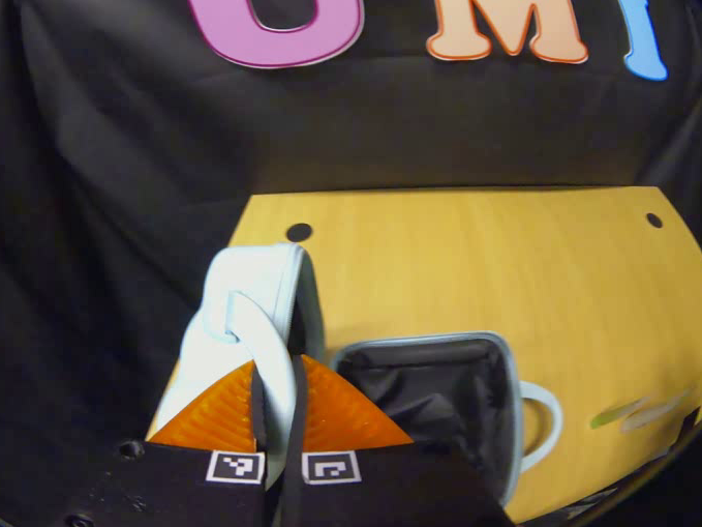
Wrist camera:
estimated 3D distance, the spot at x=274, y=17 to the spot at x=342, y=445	0.34 metres
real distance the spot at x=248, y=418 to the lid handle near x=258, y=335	0.04 metres
